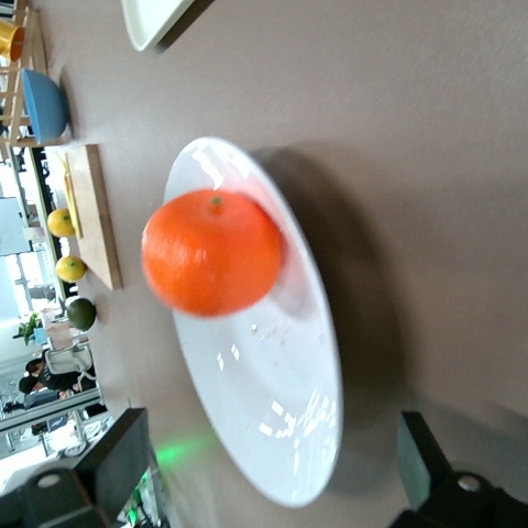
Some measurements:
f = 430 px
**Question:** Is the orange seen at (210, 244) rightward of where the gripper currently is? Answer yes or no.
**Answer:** No

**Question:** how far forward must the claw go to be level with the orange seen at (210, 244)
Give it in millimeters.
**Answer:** ~48 millimeters

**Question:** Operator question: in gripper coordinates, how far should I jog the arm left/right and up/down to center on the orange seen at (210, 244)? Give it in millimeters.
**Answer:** Left: 34 millimeters and up: 65 millimeters

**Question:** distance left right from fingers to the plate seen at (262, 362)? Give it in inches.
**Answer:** Left: 0.7 inches

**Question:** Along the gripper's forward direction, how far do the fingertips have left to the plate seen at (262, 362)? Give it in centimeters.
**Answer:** ~11.8 centimeters

